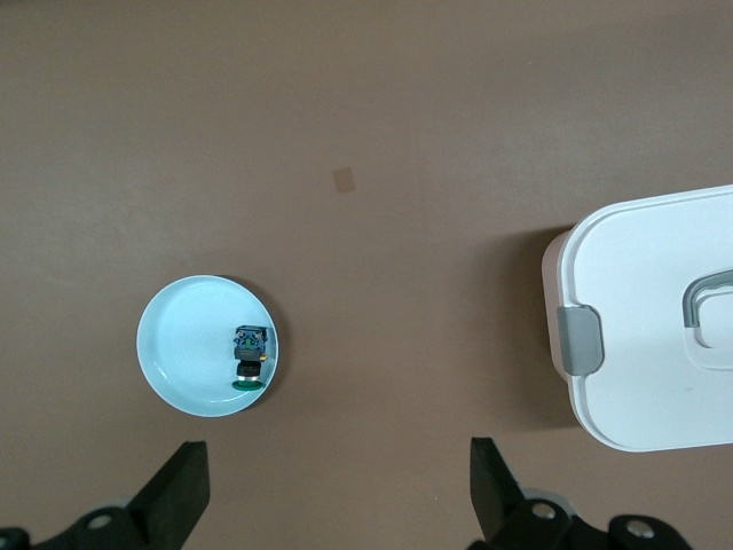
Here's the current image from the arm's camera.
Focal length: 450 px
Compute the depth of the plate in camera coordinates. Report lengths in inches. No need to be exact. (Use "missing" if it's out of view.)
Answer:
23 inches
Less than 9.7 inches between the lens and the spot at pixel (244, 256)?
Answer:
No
